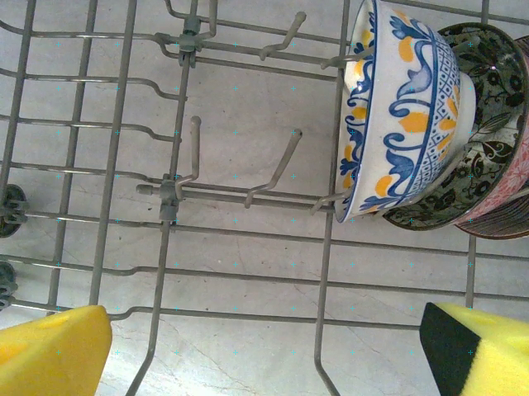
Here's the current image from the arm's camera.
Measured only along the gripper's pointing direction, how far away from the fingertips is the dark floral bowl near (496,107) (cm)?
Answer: Projected onto the approach axis, the distance from the fingertips to the dark floral bowl near (496,107) comes to 13 cm.
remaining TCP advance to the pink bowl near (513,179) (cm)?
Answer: The remaining forward travel before the fingers are even with the pink bowl near (513,179) is 7 cm.
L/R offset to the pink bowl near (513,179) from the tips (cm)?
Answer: The TCP must translate sideways to align with the pink bowl near (513,179), by 12 cm right.
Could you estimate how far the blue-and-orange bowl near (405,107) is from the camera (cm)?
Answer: Seen from the camera, the blue-and-orange bowl near (405,107) lies at a depth of 13 cm.
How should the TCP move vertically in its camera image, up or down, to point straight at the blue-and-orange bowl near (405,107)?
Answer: In the wrist camera image, pointing straight at the blue-and-orange bowl near (405,107) requires the gripper to move up.
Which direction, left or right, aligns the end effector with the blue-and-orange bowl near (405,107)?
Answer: Aligning the TCP with the blue-and-orange bowl near (405,107) requires a shift to the right.
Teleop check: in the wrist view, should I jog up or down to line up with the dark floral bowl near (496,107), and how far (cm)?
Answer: In the gripper's own frame, the dark floral bowl near (496,107)'s up/down displacement from the approach line is 4 cm up.
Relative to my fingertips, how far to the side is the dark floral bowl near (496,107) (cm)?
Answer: Relative to the jaws, the side-to-side position of the dark floral bowl near (496,107) is 14 cm right.
